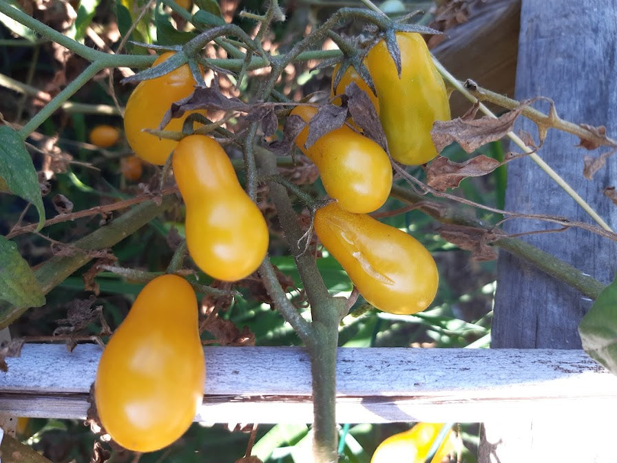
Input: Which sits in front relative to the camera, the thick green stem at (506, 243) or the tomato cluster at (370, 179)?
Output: the tomato cluster
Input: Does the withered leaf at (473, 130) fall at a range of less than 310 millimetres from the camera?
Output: yes
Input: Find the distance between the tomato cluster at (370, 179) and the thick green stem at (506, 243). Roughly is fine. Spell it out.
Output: eighty-eight millimetres
